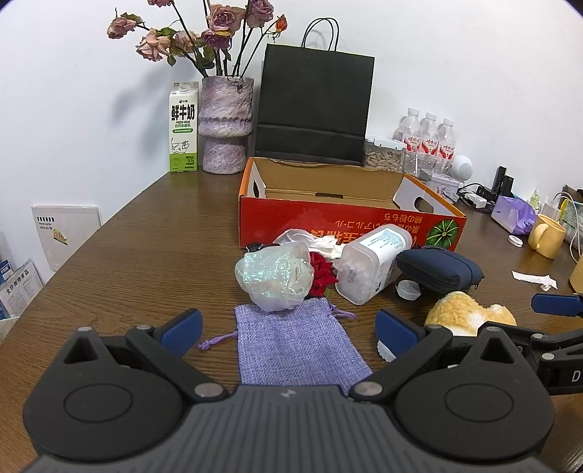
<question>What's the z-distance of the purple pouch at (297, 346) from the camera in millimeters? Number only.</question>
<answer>217</answer>
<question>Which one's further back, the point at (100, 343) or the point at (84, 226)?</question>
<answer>point at (84, 226)</answer>
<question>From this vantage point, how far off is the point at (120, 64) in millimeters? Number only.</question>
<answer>572</answer>
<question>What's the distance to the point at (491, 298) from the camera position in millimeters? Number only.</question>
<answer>293</answer>
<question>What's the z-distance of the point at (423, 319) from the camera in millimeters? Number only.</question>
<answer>259</answer>
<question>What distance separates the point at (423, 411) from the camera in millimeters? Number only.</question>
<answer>46</answer>
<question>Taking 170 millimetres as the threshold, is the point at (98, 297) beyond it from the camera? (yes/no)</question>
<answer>Yes</answer>
